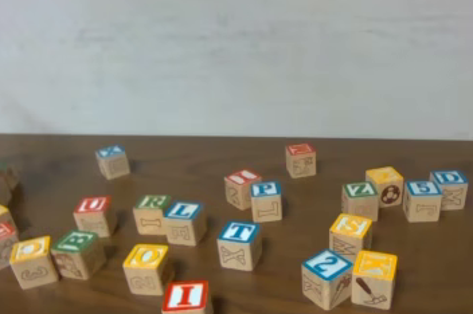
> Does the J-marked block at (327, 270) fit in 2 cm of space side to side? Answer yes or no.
No.
